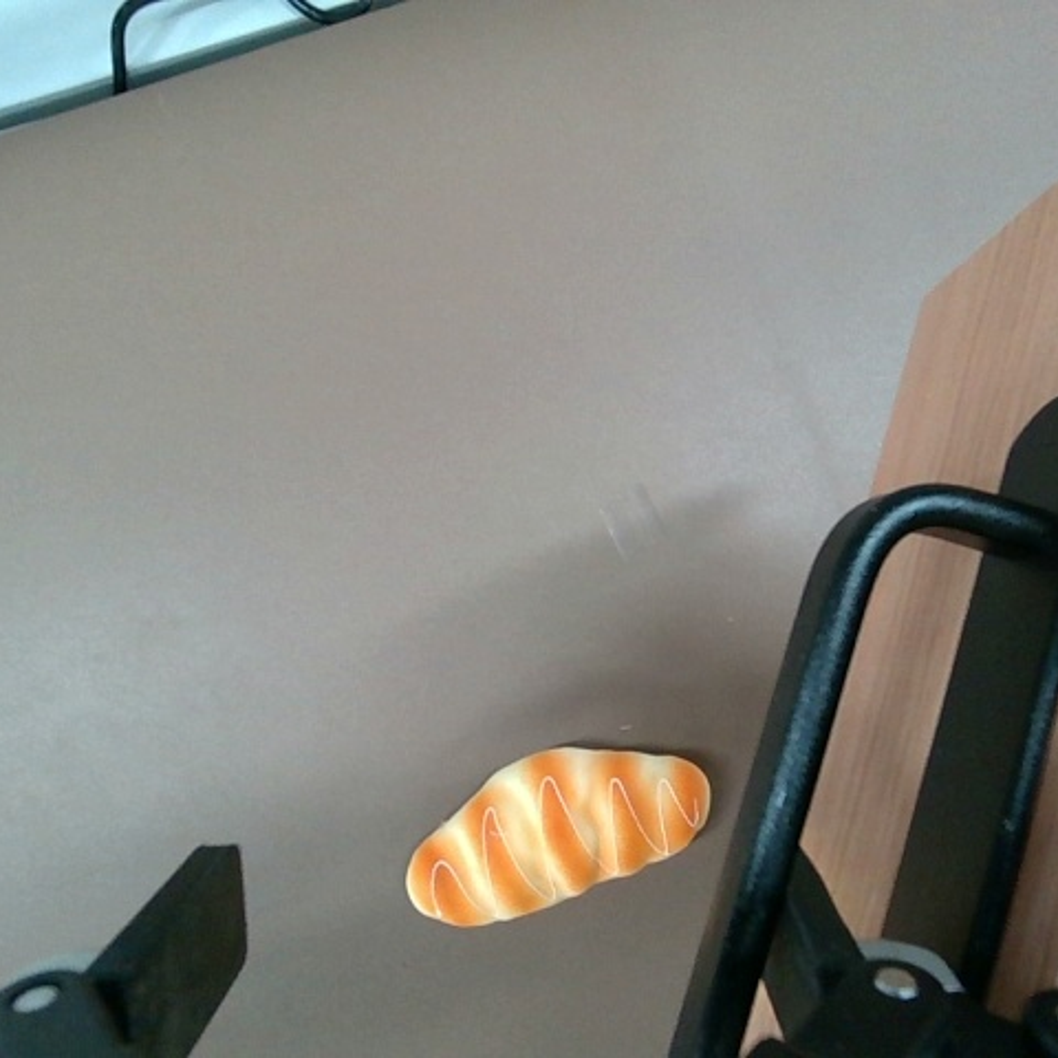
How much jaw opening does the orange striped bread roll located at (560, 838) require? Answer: Around 61 mm.
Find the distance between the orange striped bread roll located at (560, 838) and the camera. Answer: Around 358 mm.
